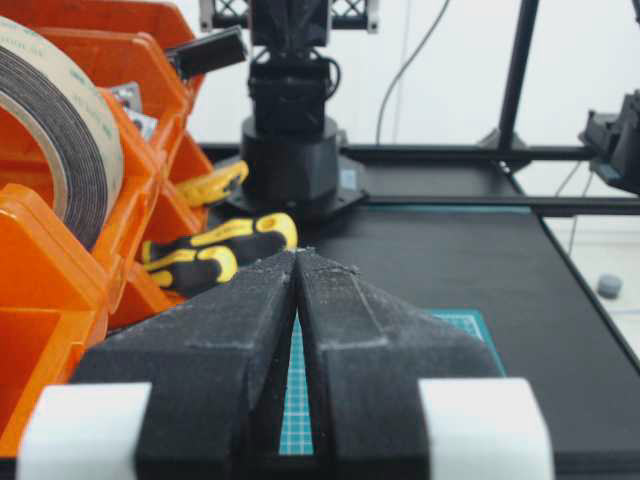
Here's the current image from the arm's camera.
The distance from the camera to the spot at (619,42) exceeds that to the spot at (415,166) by 0.9 meters.
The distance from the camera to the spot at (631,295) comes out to 2.0 meters.
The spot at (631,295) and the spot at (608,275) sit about 0.1 meters from each other.
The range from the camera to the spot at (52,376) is 0.2 meters.
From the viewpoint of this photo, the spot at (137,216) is 0.3 meters away.
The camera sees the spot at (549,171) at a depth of 1.9 meters.
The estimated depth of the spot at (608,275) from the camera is 2.0 meters.
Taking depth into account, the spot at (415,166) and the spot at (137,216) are 0.7 meters apart.
